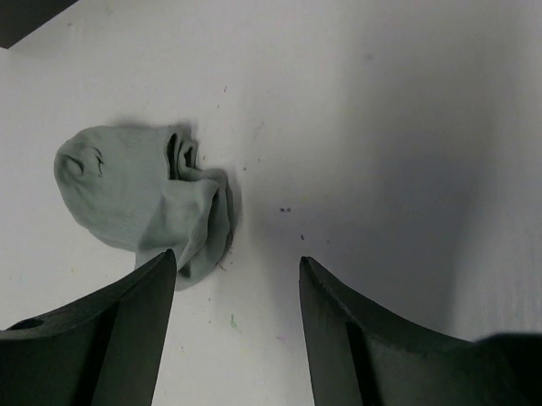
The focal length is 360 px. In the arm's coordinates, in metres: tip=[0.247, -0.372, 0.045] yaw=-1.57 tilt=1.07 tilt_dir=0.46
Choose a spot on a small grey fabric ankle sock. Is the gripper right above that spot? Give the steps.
Small grey fabric ankle sock: pixel (131, 186)
Spot straight below the gripper: (278, 259)
Offset right in the picture ≈ -0.112 m
Offset up in the picture ≈ 0.042 m
Picture right, in the arm's axes = (cos(yaw), sin(yaw)) = (cos(-1.57), sin(-1.57)) = (0.001, -1.000)
Picture up, in the arm's axes = (-sin(yaw), cos(yaw)) = (1.000, 0.001)
Move = offset right · picture right + offset up · picture up = -0.112 · (0.001, -1.000) + 0.042 · (1.000, 0.001) = (0.042, 0.112) m
New position = tip + move = (0.247, -0.372) + (0.042, 0.112) = (0.289, -0.260) m
Length of the move = √(0.042² + 0.112²) = 0.120 m
Lined up (within 0.02 m)? 0.120 ≥ 0.02, so no
